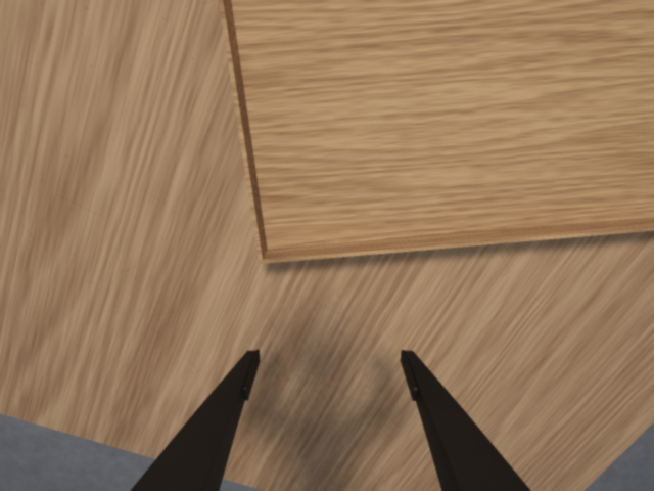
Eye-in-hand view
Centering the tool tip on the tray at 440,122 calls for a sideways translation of 63 millimetres right.
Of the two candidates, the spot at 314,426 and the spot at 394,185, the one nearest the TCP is the spot at 394,185.
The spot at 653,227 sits 201 millimetres from the gripper's fingertips.
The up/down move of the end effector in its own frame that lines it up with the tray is 112 millimetres up.
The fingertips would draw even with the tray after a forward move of 60 millimetres.
